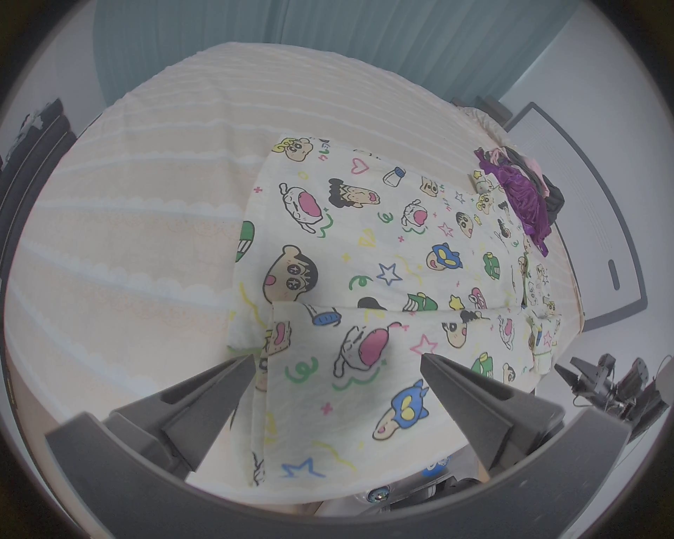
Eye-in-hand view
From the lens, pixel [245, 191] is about 6 inches away.
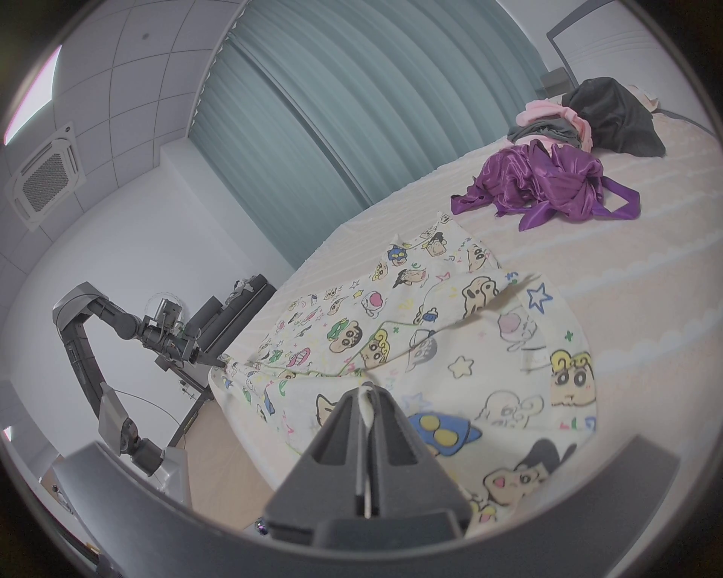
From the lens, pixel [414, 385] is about 6 inches away.
